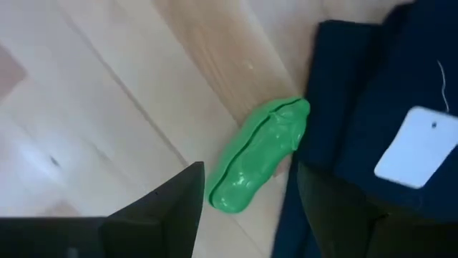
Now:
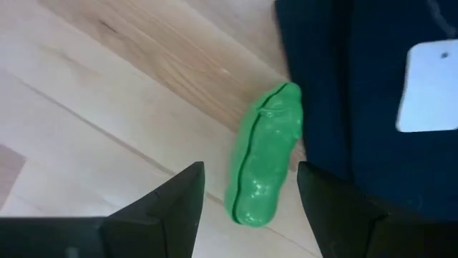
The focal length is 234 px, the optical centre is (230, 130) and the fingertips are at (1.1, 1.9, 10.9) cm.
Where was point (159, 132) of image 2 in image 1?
[170, 99]
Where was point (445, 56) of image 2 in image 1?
[434, 126]
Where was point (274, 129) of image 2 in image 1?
[275, 133]
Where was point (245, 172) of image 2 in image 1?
[238, 163]
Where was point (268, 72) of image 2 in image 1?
[286, 81]
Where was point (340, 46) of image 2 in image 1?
[357, 84]
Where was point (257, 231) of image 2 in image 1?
[224, 216]
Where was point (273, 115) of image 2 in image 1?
[280, 122]
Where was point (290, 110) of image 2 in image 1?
[296, 123]
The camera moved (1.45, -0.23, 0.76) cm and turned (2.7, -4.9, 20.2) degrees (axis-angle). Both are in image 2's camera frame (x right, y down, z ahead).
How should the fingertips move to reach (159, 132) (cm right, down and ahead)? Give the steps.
Match in image 1: (170, 99)
Lens distortion: small
Corrected for the turn = (170, 99) rotated by (-2.7, 4.9, -20.2) degrees = (186, 129)
Shift in x = 186 - 159 = 27 px
Pixels from centre = 186 - 230 = -44 px
Depth = (focal length * move right - pixels from centre * move ahead) / shift = (234 * 1.45 - (-44) * 0.76) / 27 = (339.3 - (-33.44)) / 27 = 372.74 / 27 = 13.8 cm
Right of the camera = (x - centre x) * depth / focal length = (159 - 230) * 13.8 / 234 = -4.2 cm
Down from the camera = (y - centre y) * depth / focal length = (132 - 130) * 13.8 / 234 = 0.1 cm
Offset = (right, down, depth) - fingertips = (-4.2, 0.1, 13.8) - (1.1, 1.9, 10.9) = (-5.3, -1.8, 2.9) cm
Would the fingertips close on that exact spot? no
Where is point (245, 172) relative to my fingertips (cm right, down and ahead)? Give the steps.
Match in image 1: (238, 163)
Lens distortion: small
Corrected for the turn = (238, 163) rotated by (-2.7, 4.9, -20.2) degrees = (271, 166)
Shift in x = 271 - 245 = 26 px
Pixels from centre = 271 - 230 = 41 px
Depth = (focal length * move right - pixels from centre * move ahead) / shift = (234 * 1.45 - 41 * 0.76) / 26 = (339.3 - 31.16) / 26 = 308.14 / 26 = 11.9 cm
Right of the camera = (x - centre x) * depth / focal length = (245 - 230) * 11.9 / 234 = 0.8 cm
Down from the camera = (y - centre y) * depth / focal length = (172 - 130) * 11.9 / 234 = 2.1 cm
Offset = (right, down, depth) - fingertips = (0.8, 2.1, 11.9) - (1.1, 1.9, 10.9) = (-0.3, 0.2, 1.0) cm
Would the fingertips close on that exact spot? maybe
